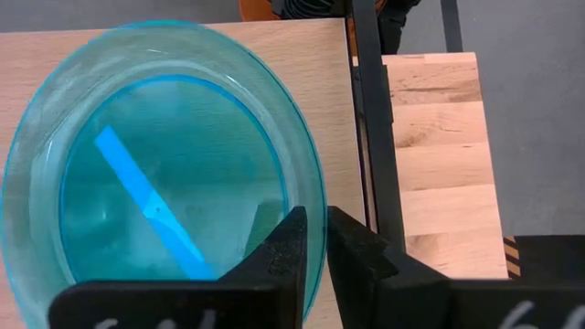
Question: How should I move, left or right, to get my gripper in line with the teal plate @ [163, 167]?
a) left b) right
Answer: a)

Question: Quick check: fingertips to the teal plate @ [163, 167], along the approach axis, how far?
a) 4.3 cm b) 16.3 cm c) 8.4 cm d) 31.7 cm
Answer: a)

